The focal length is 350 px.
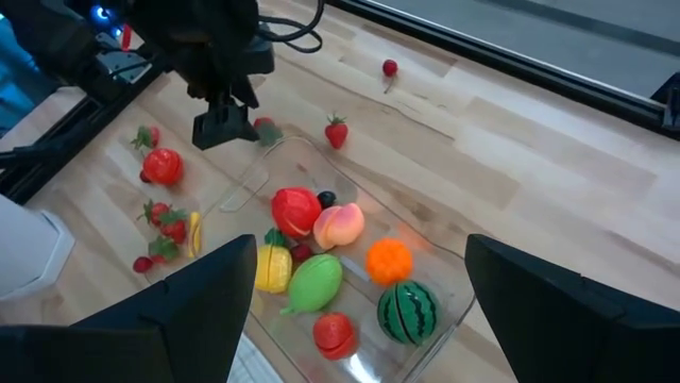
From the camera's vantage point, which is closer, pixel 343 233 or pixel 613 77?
pixel 343 233

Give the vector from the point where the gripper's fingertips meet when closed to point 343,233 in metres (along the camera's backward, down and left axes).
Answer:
(-0.283, 0.030, 0.004)

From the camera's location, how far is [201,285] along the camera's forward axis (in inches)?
2.78

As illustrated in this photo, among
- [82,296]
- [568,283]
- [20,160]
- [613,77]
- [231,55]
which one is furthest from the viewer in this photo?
[613,77]

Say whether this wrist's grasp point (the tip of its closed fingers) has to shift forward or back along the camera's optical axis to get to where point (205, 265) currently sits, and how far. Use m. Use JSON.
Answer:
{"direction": "back", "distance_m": 0.028}

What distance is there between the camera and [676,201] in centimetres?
37.0

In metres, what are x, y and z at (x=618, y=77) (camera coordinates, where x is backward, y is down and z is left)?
(-1.380, -0.456, -1.131)

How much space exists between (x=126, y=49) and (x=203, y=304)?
720 millimetres

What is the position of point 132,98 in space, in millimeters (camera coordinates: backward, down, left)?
(-624, -167, 373)

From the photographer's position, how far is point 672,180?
0.380 meters

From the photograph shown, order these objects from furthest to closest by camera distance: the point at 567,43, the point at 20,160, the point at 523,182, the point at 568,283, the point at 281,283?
the point at 567,43, the point at 20,160, the point at 523,182, the point at 281,283, the point at 568,283

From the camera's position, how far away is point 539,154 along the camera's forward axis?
16.69 inches

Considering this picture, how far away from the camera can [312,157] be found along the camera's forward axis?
0.492 m

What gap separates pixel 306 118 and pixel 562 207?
35.5 cm

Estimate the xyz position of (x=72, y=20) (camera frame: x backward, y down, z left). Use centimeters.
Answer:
(-49.6, -24.5, 38.4)

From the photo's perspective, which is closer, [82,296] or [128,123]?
[82,296]

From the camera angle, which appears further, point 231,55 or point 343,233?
point 343,233

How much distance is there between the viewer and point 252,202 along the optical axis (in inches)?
19.02

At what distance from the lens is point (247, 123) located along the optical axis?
0.423m

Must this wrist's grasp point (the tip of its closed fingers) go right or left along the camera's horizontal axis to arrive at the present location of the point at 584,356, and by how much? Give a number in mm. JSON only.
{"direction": "right", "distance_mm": 36}

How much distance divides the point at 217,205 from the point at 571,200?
1.476ft

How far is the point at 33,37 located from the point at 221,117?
0.330 metres

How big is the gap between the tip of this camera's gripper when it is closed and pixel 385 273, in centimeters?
26.8

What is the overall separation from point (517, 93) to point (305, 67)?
12.67 inches

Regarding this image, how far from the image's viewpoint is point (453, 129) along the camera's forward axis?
1.521ft

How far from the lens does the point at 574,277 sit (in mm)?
76

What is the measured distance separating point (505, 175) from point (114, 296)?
0.536 metres
